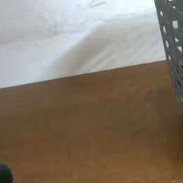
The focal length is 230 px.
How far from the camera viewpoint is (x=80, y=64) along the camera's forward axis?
2.110ft

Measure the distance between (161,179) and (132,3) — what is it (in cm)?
41.9

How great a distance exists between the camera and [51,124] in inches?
18.52

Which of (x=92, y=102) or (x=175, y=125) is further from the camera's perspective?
(x=92, y=102)

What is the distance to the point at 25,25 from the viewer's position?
23.94 inches

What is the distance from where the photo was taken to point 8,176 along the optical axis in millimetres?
91

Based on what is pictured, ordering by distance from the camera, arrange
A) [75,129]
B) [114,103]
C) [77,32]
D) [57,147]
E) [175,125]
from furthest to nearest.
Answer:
[77,32] → [114,103] → [75,129] → [57,147] → [175,125]

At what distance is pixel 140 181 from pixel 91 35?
40.6cm

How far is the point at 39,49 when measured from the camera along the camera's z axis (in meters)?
0.635

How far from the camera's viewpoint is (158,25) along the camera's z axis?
0.566 m

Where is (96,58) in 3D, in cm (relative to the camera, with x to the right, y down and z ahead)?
(1.5, -8.7, 63.0)

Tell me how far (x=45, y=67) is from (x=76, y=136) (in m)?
0.295

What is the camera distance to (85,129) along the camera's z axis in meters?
0.426

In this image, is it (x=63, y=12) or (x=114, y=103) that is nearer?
(x=114, y=103)

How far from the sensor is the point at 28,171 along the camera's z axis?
1.226 ft

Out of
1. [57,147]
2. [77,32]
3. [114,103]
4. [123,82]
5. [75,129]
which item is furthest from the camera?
[77,32]

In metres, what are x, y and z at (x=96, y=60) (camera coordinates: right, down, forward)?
(0.016, -0.082, 0.633)

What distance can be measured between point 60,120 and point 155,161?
0.221 m

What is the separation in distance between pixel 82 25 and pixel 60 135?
29.1cm

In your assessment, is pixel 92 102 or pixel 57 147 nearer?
pixel 57 147

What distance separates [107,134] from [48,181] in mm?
115

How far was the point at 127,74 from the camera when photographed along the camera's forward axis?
0.582 meters

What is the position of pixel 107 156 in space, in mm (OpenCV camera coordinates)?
(25, 98, 352)
